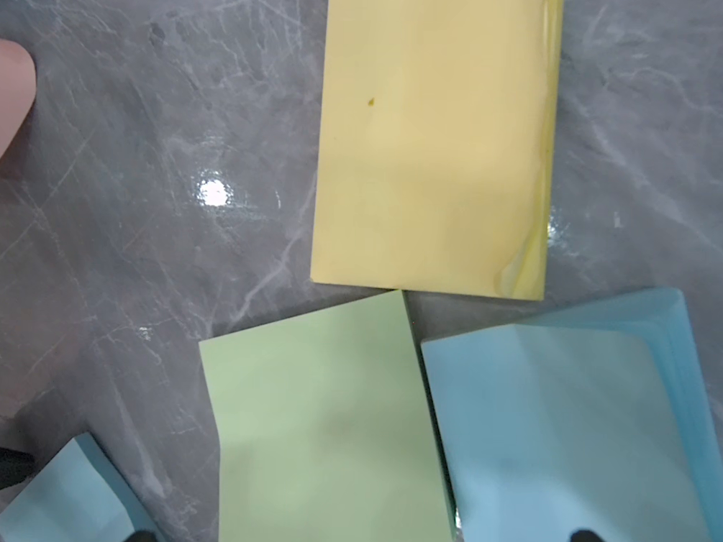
Prompt: 0.09 m — is pixel (139, 177) closer than that to the camera?
Response: no

Prompt: Checking: how far is pixel (463, 360) from my camera right now? Round it.
Response: That's 0.16 m.

Prompt: So how far away from us is pixel (406, 539) in this picture? Round it.
Response: Approximately 0.15 m.

